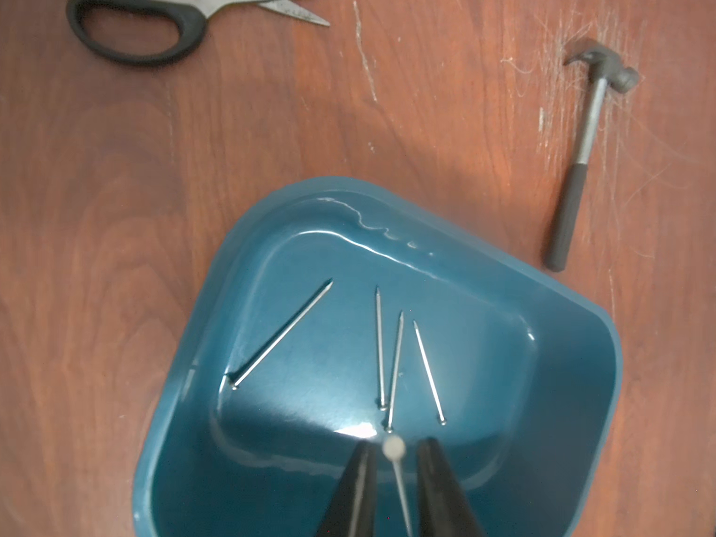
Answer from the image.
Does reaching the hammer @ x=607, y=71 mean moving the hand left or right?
Right.
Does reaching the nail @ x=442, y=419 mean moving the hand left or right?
Right.
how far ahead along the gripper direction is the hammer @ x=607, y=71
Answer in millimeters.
About 227 mm.
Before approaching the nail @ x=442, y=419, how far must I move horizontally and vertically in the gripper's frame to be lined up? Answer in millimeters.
29 mm right, then 106 mm down.
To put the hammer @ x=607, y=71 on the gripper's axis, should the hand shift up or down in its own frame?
Up.
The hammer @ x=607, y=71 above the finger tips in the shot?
Yes.
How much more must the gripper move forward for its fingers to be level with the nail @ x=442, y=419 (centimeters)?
About 9.2 cm.
